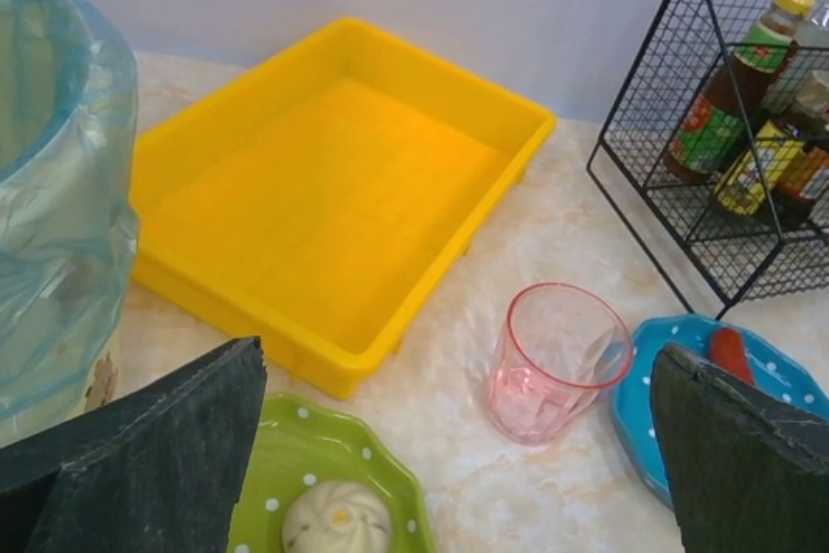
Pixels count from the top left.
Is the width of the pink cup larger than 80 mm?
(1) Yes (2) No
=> (1) Yes
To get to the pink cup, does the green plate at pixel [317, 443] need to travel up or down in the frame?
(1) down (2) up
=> (2) up
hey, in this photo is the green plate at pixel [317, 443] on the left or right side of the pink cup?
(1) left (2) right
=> (1) left
